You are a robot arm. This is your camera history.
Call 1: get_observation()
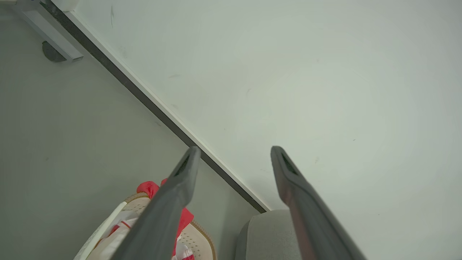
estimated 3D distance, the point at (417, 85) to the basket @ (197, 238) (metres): 0.837
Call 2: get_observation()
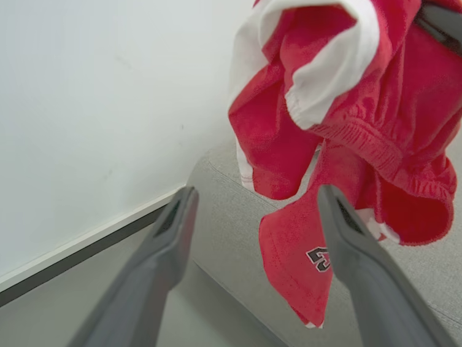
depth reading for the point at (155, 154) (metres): 0.752
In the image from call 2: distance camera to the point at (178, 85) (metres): 0.709
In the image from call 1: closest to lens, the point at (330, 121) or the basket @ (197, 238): basket @ (197, 238)
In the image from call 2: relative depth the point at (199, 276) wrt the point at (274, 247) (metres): 0.454
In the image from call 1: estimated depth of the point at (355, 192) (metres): 0.844
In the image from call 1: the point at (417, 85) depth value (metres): 0.546
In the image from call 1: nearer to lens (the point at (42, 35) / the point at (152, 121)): point at (42, 35)
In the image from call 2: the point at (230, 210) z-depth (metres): 0.488
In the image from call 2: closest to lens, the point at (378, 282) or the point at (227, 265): point at (378, 282)
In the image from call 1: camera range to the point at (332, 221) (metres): 0.061
